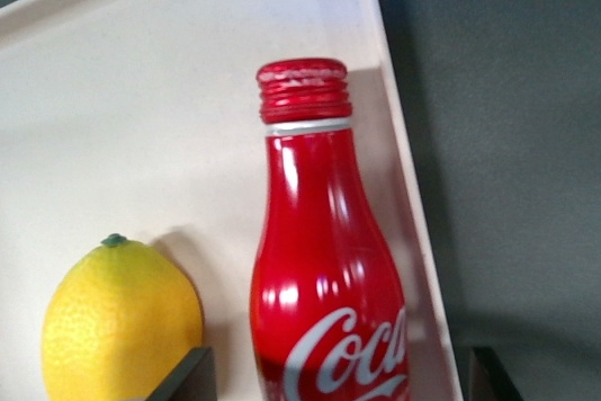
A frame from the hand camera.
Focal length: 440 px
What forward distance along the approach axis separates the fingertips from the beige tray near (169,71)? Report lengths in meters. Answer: approx. 0.041 meters
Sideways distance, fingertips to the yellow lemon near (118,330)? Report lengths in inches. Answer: 3.1 inches to the left
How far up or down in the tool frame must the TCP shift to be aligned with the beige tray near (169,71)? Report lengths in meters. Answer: 0.106 meters up
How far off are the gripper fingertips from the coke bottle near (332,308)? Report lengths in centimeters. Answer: approx. 3.8 centimeters
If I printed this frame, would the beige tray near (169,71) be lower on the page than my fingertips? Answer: no
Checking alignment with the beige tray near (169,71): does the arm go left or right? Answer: left
